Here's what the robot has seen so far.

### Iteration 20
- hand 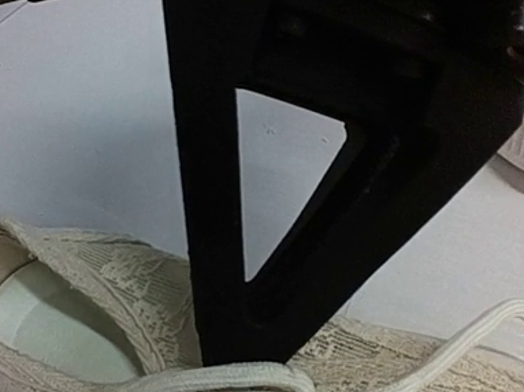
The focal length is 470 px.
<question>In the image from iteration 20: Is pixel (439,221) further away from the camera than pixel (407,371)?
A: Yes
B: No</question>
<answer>A</answer>

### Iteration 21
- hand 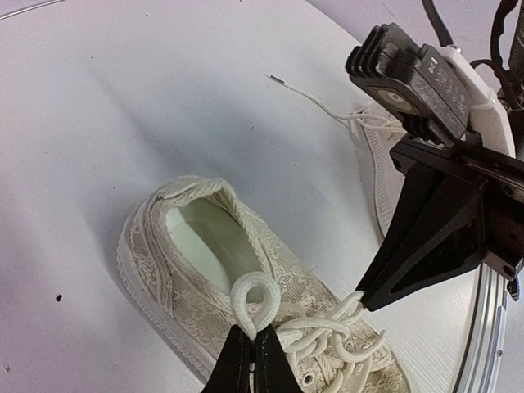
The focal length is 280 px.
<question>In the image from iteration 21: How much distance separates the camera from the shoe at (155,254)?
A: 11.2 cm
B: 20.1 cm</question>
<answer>A</answer>
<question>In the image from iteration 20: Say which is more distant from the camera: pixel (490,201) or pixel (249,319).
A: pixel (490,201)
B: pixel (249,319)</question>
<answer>A</answer>
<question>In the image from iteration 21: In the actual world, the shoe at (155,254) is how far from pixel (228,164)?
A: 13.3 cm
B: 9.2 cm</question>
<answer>A</answer>
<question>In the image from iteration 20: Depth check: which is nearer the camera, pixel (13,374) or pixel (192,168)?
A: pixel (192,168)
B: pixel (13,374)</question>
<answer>A</answer>
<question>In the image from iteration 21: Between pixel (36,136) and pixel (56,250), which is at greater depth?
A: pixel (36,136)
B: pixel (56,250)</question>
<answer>A</answer>
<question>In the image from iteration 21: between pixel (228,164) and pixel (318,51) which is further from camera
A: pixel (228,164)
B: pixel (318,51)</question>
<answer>B</answer>
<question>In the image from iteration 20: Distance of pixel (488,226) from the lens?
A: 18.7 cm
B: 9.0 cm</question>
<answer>A</answer>
